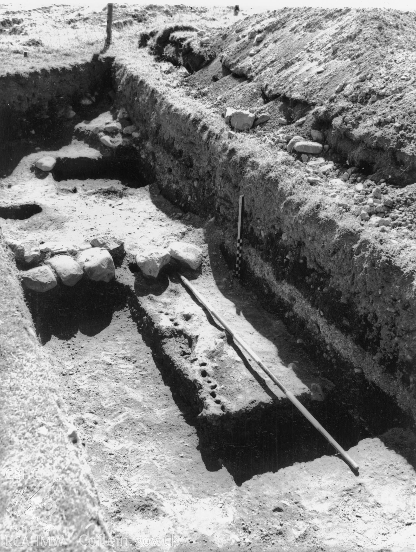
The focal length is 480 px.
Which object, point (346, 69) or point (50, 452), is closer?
point (50, 452)

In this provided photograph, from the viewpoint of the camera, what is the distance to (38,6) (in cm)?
1509

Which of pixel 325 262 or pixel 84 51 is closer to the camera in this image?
pixel 325 262

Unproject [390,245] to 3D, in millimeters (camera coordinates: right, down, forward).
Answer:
(1969, -332, 5152)

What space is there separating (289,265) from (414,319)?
1950mm

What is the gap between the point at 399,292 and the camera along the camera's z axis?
16.0ft

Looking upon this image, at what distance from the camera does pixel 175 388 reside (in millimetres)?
5902

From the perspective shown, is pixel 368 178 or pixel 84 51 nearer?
pixel 368 178

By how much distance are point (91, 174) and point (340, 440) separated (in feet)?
23.3

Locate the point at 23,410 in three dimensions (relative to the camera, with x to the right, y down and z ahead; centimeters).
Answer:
(-149, 108, 384)

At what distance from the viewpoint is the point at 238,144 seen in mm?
7418

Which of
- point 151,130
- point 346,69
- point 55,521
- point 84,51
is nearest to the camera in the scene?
point 55,521

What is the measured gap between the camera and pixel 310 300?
5.98 m

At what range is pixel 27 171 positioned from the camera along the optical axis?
9258 millimetres

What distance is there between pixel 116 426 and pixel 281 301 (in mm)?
2658

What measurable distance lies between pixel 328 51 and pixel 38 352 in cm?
716

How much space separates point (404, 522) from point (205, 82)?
871cm

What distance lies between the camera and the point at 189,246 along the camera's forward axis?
7.38m

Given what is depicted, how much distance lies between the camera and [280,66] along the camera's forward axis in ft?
29.4

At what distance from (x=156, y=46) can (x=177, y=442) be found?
9.96 m

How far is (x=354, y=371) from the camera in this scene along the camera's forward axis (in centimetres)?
538

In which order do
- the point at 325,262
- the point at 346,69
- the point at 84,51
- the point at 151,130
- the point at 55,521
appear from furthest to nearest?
the point at 84,51 > the point at 151,130 > the point at 346,69 > the point at 325,262 > the point at 55,521

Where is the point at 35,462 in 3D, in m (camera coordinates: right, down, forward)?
(-1.27, 1.38, 3.52)
